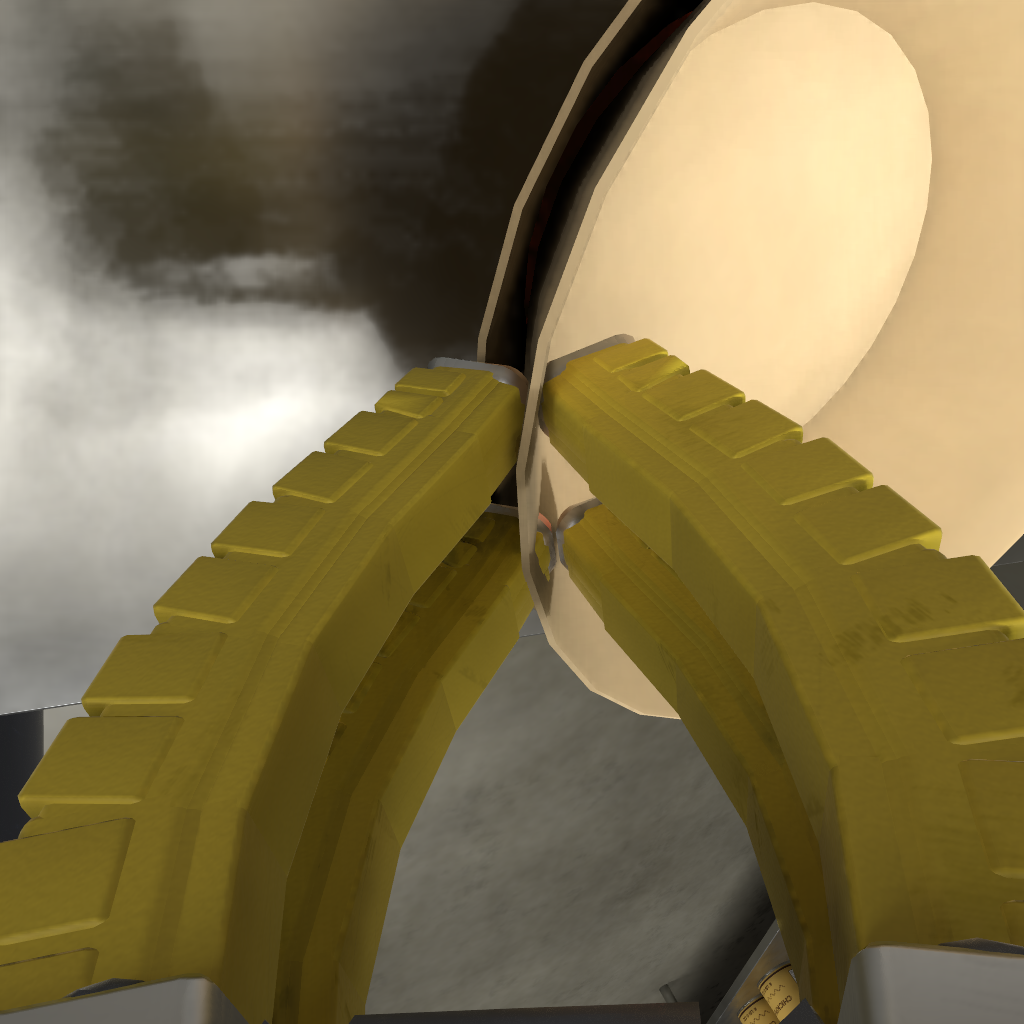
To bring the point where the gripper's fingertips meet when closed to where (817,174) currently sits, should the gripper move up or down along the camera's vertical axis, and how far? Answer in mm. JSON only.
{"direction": "up", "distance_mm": 73}

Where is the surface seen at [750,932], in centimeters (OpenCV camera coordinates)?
(97.1, 171.1, 331.5)

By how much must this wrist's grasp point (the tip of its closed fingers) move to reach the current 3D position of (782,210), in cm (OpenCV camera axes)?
(5.9, -6.5, 5.0)

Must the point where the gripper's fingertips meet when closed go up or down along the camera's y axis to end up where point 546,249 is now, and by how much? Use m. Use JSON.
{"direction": "up", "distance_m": 0.042}

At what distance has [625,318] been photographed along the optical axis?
0.629ft

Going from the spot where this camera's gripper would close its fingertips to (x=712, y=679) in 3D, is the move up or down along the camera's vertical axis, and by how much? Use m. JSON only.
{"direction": "down", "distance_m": 0.031}

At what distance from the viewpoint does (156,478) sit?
0.19 meters

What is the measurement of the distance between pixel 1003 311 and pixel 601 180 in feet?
0.56

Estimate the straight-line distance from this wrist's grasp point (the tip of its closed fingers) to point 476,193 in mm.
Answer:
73

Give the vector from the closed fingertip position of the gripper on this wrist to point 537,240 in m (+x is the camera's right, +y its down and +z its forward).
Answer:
(0.000, -0.054, 0.040)

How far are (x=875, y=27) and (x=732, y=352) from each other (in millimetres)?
77

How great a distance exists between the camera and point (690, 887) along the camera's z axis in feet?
9.09

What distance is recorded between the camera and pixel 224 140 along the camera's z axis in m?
0.15

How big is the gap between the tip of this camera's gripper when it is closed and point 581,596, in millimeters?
39

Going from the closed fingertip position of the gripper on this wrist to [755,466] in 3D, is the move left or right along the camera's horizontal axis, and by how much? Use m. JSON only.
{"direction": "right", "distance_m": 0.023}

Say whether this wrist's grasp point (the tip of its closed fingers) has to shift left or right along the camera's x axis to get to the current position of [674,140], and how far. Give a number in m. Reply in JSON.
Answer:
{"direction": "right", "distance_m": 0.028}

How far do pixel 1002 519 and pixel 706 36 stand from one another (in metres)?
0.16

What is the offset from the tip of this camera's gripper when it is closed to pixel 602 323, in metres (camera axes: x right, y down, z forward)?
(0.015, -0.036, 0.043)

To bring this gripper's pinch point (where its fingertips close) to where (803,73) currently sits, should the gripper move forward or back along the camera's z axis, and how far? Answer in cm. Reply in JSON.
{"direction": "forward", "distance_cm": 3.2}

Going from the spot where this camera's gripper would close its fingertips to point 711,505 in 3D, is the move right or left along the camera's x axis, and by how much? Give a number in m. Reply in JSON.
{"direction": "right", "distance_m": 0.018}
